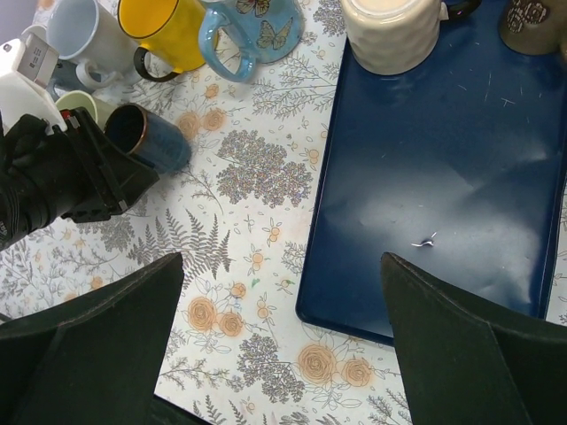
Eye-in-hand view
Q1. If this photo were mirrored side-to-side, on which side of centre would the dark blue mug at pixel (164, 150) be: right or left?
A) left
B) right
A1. B

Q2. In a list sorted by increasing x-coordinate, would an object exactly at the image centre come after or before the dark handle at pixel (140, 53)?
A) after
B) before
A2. A

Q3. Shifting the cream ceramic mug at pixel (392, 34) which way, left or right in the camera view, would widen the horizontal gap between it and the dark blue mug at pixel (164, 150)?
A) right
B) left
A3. A

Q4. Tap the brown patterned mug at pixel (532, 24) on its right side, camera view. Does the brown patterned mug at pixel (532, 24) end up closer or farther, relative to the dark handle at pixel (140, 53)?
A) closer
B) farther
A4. A

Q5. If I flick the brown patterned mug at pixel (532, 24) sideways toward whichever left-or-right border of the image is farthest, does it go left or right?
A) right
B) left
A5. B

